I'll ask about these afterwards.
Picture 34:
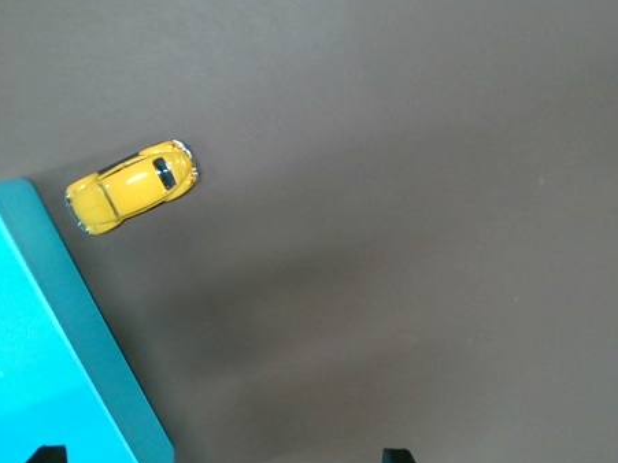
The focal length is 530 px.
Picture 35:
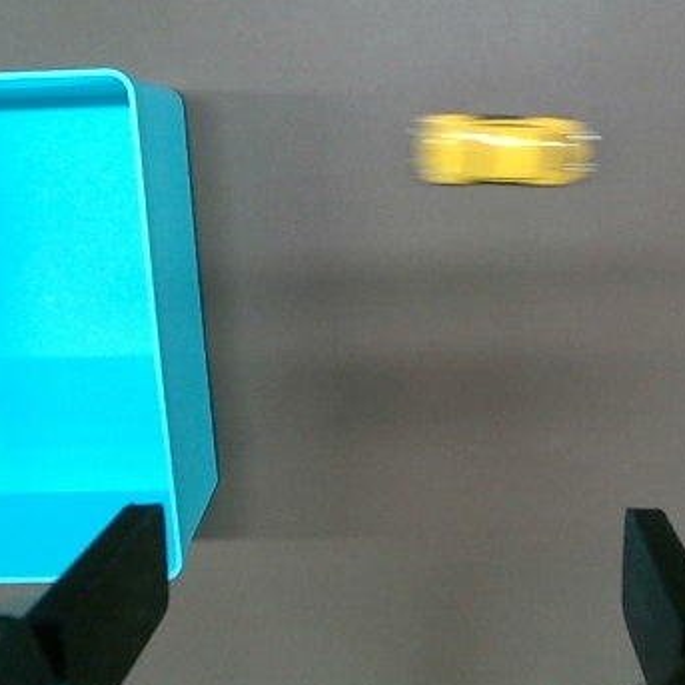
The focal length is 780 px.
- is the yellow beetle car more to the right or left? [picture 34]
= left
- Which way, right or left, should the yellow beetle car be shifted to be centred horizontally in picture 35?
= left
